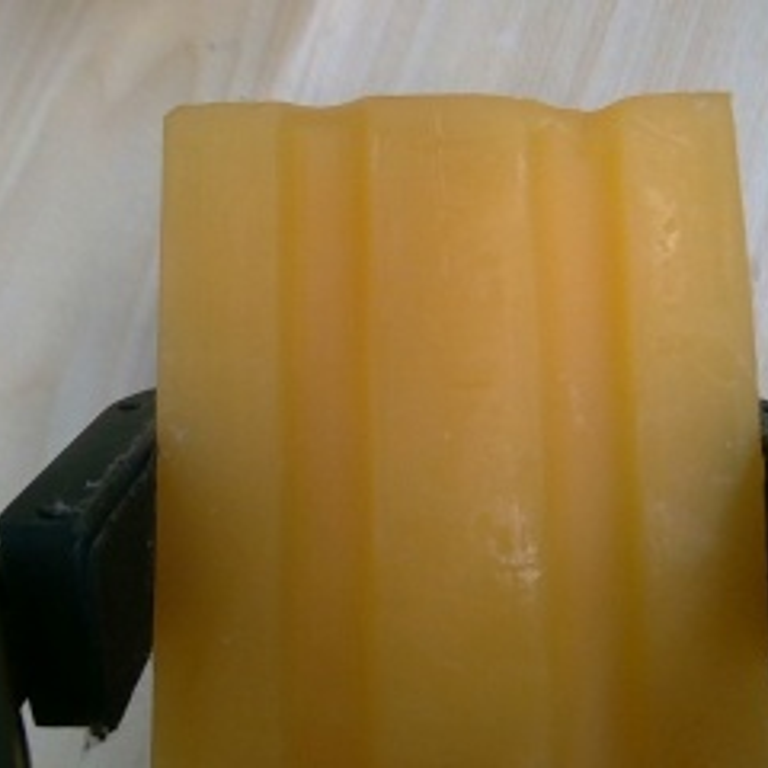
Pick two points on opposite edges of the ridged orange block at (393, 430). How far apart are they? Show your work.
Real size ~ 6.6 cm
Endpoints: (158, 430), (756, 430)
Size in the image = 756 - 158 = 598 px
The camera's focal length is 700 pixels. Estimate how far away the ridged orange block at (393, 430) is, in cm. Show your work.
Distance from the camera = focal length * real size / size in the image = 700 * 6.6 / 598 = 7.7 cm
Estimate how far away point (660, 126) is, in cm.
7.9
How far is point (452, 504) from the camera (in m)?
0.074
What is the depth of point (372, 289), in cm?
7.7
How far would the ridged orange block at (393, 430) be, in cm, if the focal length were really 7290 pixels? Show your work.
Distance from the camera = focal length * real size / size in the image = 7290 * 6.6 / 598 = 80.5 cm
